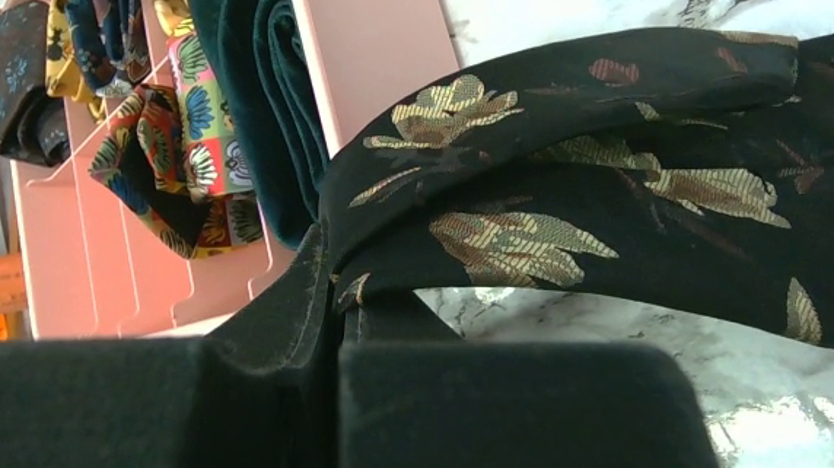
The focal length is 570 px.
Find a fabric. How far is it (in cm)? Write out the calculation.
Position in the image: (28, 121)
Edges: (9, 10), (33, 162)
Span in pixels = √((33 - 9)² + (162 - 10)²) = 154 px
Physical span ≈ 9.7 cm
Depth = focal length · physical span / span in pixels = 570 · 9.7 / 154 = 35.9 cm
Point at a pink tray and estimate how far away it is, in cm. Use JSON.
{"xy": [102, 279], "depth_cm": 33.3}
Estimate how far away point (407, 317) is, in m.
0.09
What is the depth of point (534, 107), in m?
0.11
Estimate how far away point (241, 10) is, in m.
0.19
